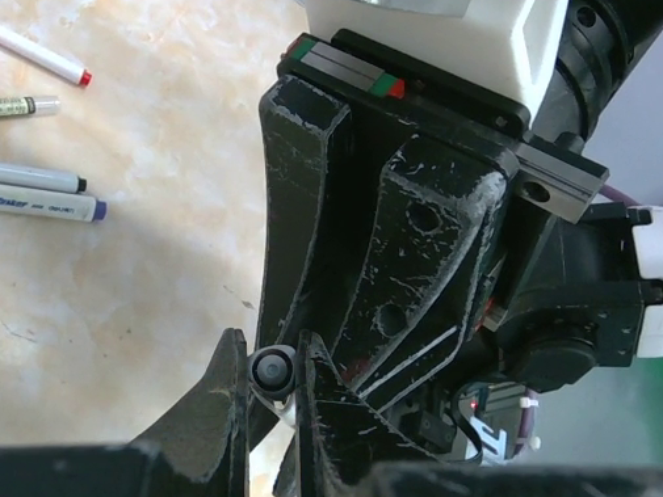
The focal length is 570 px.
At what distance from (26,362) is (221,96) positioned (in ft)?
0.694

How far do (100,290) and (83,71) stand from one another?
0.408 ft

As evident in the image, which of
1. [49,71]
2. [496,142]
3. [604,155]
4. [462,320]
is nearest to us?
[496,142]

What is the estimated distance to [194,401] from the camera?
94 mm

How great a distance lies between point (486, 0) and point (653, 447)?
1.850 feet

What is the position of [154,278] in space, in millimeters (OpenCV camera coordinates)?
(-94, 16, 292)

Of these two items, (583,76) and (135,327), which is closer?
(583,76)

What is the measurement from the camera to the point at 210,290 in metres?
0.312

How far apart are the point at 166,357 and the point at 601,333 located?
220 millimetres

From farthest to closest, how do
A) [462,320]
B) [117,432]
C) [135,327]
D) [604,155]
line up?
[604,155] > [135,327] > [117,432] > [462,320]

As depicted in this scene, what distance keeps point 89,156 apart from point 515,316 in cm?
24.1

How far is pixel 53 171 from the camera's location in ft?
0.885

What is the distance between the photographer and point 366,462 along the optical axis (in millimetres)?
71

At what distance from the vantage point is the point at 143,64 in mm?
342

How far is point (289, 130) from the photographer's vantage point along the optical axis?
13.2 centimetres

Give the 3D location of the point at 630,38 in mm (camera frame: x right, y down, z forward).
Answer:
(84, -59, 171)

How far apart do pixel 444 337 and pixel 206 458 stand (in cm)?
10.9

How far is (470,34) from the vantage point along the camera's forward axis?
0.115 m

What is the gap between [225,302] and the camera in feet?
1.034

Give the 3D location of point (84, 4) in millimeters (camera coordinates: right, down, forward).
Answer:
(-147, -145, 330)

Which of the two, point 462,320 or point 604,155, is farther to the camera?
point 604,155

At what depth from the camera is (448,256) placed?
12.7 cm

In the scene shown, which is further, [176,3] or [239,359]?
[176,3]
